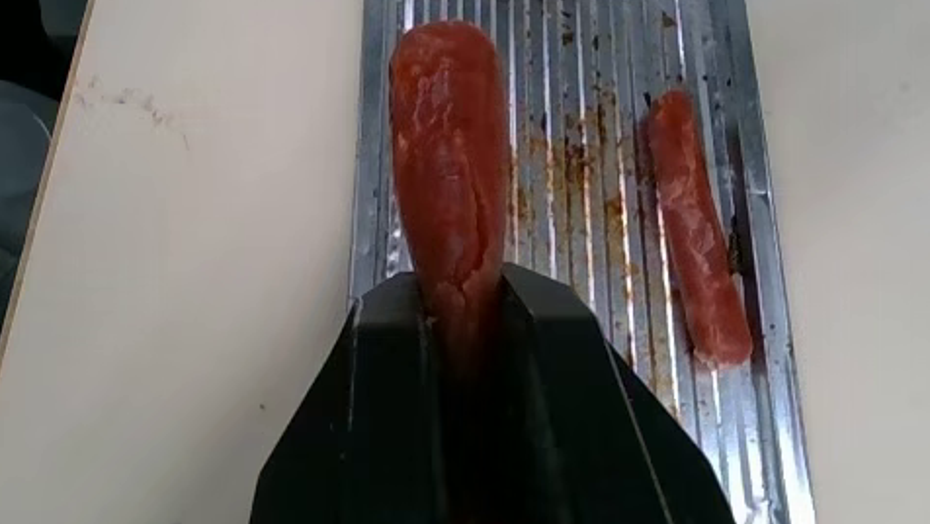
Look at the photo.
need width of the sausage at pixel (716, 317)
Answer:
Edge to edge, the sausage at pixel (716, 317) spans 18 mm.
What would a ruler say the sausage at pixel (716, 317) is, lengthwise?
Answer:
In the real world, the longest dimension of the sausage at pixel (716, 317) is about 93 mm.
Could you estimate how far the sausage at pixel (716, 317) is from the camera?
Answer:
From the viewpoint of this photo, the sausage at pixel (716, 317) is 249 mm away.
